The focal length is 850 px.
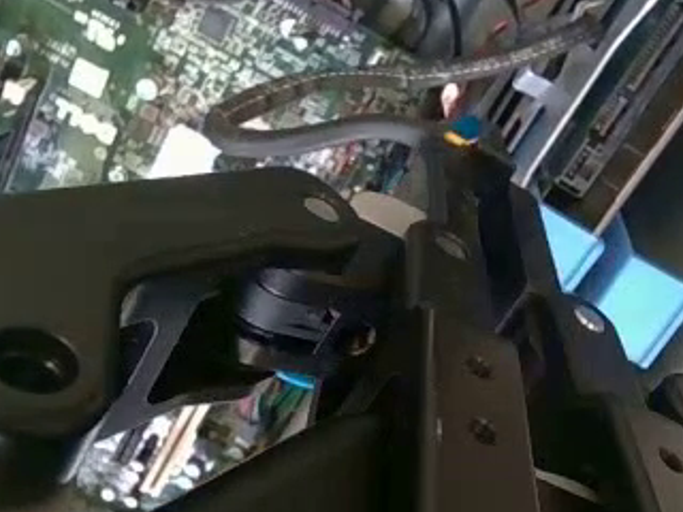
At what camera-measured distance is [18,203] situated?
0.089 metres

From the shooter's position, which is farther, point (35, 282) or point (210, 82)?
point (210, 82)

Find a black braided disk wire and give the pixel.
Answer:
[376, 80]

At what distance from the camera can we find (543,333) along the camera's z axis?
0.402 feet

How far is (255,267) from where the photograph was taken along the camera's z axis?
105mm

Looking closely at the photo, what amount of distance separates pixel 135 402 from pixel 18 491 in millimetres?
28

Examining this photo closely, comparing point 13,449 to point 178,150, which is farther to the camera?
point 178,150

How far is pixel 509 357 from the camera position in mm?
98

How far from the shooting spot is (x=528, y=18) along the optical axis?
249 millimetres

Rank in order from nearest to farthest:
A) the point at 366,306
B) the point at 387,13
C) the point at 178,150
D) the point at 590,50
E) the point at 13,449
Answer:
the point at 13,449
the point at 366,306
the point at 590,50
the point at 387,13
the point at 178,150

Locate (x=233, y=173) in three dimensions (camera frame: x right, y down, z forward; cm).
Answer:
(-1.4, -1.1, 11.2)

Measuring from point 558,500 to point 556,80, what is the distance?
171 millimetres

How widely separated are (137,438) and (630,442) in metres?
0.359

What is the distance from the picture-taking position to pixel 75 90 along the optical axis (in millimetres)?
356

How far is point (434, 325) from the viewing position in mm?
98

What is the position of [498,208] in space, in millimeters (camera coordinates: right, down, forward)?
(28, -9, 150)

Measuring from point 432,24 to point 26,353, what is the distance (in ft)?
0.906

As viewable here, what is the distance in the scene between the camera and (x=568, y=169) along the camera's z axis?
20.4 centimetres
